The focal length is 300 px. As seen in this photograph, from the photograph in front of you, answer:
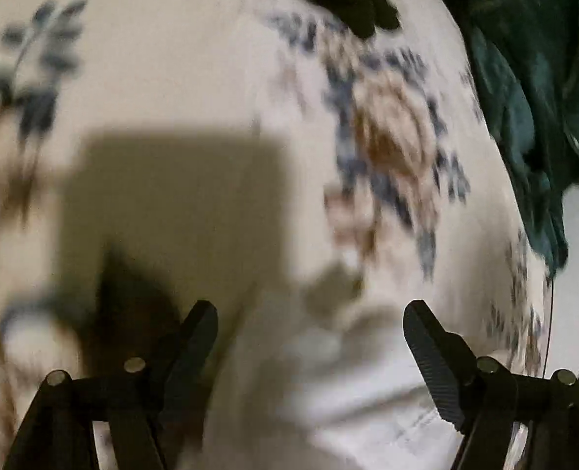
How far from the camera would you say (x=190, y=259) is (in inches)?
4.97

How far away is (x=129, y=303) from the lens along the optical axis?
0.360 ft

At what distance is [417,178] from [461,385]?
18.5 cm

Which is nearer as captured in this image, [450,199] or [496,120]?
[450,199]

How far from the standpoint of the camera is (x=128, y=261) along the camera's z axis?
0.112 metres

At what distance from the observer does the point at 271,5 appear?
0.522 feet

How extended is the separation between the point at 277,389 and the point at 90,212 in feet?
0.399

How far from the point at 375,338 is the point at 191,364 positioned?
13.1 centimetres

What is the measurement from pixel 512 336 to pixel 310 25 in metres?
0.449

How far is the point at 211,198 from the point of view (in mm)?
134

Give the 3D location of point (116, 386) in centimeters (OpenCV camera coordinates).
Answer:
(-4.7, 4.1, 6.3)

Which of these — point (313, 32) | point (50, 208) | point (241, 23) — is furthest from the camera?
point (313, 32)

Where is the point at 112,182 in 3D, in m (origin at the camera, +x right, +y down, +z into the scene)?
(-0.076, -0.021, 0.109)

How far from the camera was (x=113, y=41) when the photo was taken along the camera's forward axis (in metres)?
0.107

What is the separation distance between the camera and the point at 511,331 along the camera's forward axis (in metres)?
0.316

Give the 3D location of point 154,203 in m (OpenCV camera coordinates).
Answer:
(-0.058, -0.013, 0.119)

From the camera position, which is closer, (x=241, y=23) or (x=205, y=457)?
(x=205, y=457)

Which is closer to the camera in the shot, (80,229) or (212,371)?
(80,229)

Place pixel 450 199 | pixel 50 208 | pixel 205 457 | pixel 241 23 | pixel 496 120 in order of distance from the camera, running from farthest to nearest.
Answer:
pixel 496 120 → pixel 450 199 → pixel 241 23 → pixel 205 457 → pixel 50 208

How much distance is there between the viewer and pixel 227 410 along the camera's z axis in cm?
12.6

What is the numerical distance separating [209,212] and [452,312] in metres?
0.220

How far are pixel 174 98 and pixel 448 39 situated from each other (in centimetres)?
35.3

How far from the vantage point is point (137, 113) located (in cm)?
11.6
